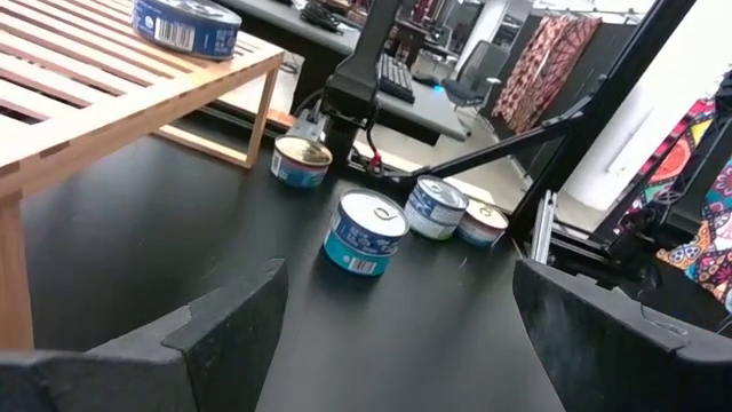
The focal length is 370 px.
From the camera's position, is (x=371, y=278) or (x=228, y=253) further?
(x=371, y=278)

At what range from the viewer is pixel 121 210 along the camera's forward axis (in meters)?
0.37

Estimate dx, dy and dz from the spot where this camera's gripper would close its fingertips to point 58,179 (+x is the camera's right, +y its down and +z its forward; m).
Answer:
(-0.146, -0.032, 0.051)

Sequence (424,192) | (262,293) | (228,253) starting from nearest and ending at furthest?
(262,293)
(228,253)
(424,192)

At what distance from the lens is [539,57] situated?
4.44m

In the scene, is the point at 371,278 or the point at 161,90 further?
the point at 371,278

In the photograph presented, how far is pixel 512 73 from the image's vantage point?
4893 millimetres

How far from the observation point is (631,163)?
3.45m

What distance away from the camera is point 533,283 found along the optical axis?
95mm

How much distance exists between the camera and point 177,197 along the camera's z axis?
41.5 cm

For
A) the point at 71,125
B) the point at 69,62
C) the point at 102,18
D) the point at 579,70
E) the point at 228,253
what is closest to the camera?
the point at 71,125

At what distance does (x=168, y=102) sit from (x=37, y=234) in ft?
0.63

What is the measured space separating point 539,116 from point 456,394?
4355 mm

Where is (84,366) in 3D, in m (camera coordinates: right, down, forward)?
(-0.031, 0.017, 0.040)

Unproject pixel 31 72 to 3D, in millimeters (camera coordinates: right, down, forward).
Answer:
(-172, -70, 187)

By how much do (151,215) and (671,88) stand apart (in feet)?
13.69

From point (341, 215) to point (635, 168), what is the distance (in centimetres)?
395.4

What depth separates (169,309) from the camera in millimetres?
297

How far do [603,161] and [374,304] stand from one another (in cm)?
400.9

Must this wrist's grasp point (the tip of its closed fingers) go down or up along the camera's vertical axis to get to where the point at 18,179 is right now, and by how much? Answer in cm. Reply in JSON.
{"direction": "up", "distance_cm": 3.1}

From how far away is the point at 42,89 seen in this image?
186mm

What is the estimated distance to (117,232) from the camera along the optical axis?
0.34 metres

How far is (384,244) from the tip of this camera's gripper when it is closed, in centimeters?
29.5

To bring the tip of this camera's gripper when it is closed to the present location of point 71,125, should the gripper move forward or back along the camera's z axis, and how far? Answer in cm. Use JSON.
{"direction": "forward", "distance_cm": 5.6}

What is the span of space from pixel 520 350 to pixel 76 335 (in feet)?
1.37

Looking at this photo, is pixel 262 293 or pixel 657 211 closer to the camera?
pixel 262 293

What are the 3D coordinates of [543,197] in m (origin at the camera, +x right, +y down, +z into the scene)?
(0.298, -0.021, 0.631)
